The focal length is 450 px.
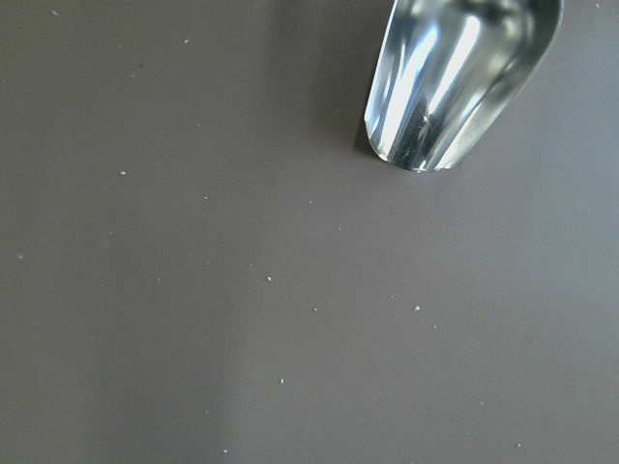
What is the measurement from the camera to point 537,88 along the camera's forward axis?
31.0 cm

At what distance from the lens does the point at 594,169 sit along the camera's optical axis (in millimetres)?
314

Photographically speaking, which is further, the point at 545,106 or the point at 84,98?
the point at 545,106

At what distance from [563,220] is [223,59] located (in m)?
0.258

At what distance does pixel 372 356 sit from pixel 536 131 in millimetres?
192

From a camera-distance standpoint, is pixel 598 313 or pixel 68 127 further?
pixel 598 313

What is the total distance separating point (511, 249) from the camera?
31.1cm

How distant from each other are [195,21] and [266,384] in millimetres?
246

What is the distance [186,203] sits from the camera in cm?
29.6

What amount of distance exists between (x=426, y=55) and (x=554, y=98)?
10.3 centimetres

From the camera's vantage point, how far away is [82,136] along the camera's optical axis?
0.291 m

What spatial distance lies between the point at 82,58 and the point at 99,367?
0.202m

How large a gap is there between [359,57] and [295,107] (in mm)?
55

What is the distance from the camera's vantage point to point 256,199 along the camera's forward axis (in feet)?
0.980

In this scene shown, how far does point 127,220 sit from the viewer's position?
0.963 ft

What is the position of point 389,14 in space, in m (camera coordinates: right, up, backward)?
(0.053, 0.146, -0.303)

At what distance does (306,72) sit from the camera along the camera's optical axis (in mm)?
300

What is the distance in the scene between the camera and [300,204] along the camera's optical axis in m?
0.301

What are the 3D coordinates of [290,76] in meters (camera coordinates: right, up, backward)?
(-0.013, 0.103, -0.299)

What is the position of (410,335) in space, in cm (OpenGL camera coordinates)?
(6.9, -7.2, -30.7)
